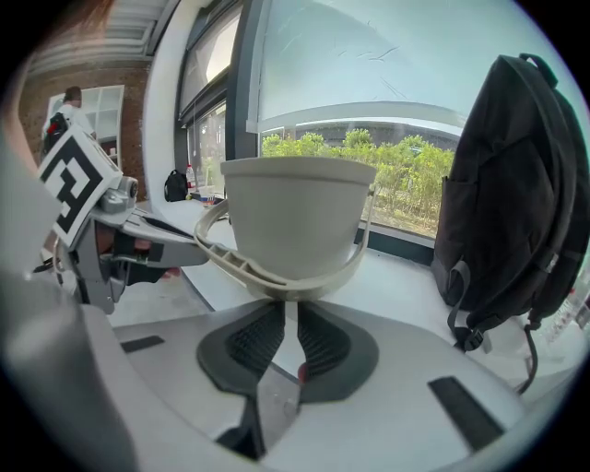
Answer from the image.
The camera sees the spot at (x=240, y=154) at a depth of 481 mm.
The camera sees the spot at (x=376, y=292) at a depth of 229 mm.
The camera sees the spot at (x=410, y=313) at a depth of 175 mm.
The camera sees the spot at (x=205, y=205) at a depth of 661 mm.
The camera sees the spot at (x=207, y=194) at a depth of 660 mm.
